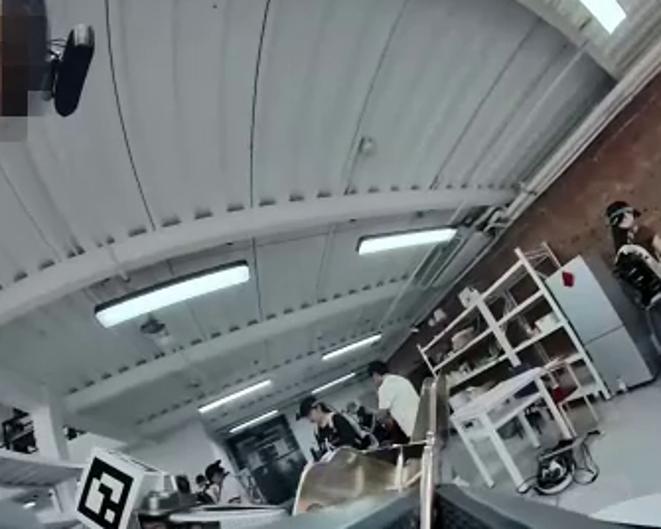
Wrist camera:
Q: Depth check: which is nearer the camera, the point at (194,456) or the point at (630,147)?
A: The point at (630,147)
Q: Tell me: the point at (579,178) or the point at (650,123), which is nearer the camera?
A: The point at (650,123)
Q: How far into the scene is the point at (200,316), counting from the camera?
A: 3.33 metres
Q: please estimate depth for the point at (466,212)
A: 3.69 metres
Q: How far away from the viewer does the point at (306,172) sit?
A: 2.39 metres
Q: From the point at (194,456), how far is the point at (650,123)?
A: 8.44 metres
